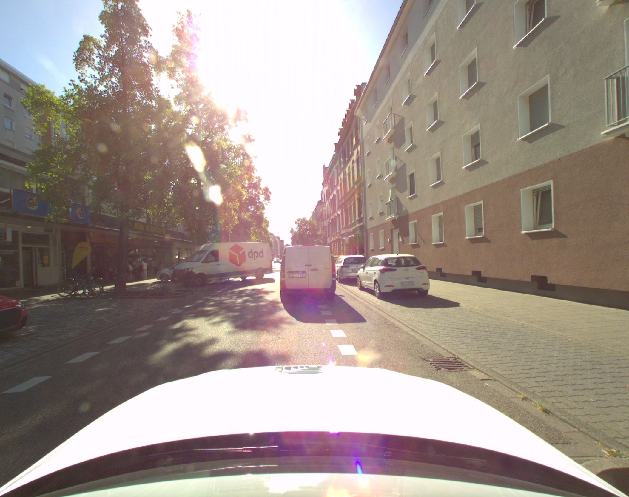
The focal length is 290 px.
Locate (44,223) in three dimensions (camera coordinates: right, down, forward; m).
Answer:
(-13.44, -1.22, 13.45)

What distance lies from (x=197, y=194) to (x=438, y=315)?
16.3 m

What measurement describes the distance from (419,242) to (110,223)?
22.2 m

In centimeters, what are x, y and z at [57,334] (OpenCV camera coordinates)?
(-578, 190, 604)

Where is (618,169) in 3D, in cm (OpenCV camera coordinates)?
(652, -167, 680)

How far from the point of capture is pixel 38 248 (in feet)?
50.3

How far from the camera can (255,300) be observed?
32.6 feet

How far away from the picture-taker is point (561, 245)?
321 inches

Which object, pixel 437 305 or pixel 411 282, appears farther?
pixel 411 282

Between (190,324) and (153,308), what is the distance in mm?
3579

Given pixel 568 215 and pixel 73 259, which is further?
pixel 73 259

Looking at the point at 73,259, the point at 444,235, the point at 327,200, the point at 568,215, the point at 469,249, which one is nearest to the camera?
the point at 568,215

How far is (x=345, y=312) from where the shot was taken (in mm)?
7724

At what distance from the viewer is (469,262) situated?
12.1 metres

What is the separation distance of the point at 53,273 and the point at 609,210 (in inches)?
945

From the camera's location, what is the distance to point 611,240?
6955mm

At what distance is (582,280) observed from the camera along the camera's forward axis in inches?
298

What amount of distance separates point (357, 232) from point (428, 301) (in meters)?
22.6

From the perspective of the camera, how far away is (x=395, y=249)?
20896 mm

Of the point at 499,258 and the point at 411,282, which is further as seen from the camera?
the point at 499,258

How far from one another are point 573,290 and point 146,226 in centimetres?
2558

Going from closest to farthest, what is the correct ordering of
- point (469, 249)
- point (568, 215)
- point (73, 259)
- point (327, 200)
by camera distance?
point (568, 215) → point (469, 249) → point (73, 259) → point (327, 200)

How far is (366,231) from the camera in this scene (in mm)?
27597
